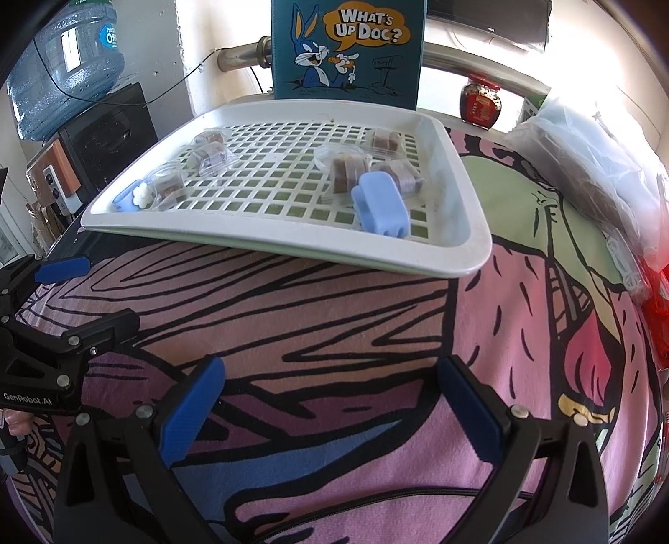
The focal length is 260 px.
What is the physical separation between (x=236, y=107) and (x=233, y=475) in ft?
1.26

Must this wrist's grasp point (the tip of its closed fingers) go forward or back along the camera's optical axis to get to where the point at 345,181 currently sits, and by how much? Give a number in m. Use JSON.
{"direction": "forward", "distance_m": 0.028}

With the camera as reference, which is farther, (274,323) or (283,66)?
(283,66)

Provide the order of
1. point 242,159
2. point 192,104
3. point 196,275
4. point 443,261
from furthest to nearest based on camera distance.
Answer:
point 192,104 → point 242,159 → point 196,275 → point 443,261

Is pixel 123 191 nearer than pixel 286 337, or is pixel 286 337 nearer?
pixel 286 337

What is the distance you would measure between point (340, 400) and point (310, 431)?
0.063 feet

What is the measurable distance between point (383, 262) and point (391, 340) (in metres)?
0.04

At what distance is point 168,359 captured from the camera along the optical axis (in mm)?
113

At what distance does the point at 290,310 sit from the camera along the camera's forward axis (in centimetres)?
13.2

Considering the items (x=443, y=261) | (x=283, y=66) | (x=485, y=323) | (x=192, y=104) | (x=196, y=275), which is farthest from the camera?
(x=192, y=104)

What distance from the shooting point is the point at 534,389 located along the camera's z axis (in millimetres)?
99

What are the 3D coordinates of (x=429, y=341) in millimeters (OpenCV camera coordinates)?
(49, 29, 121)

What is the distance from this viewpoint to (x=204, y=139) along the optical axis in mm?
225

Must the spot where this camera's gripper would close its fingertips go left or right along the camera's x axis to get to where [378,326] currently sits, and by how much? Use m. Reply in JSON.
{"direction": "right", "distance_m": 0.023}

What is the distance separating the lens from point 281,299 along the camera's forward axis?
0.447 feet

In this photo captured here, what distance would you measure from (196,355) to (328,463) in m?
0.08

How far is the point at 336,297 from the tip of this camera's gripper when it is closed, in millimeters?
30

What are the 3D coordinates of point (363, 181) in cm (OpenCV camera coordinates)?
(1.7, -5.4, 13.0)

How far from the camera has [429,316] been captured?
0.422ft

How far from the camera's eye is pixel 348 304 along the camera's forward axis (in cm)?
13.4

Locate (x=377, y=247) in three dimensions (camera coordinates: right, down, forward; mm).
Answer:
(19, -15, 107)

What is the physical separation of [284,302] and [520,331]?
138 millimetres

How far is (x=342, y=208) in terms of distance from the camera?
0.16m

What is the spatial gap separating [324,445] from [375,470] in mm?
24

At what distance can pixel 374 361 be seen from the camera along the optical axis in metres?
0.12

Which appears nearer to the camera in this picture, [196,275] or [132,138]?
[196,275]

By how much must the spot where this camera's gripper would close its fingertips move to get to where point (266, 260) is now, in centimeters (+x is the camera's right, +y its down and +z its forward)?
(-4.0, -5.0, 2.3)
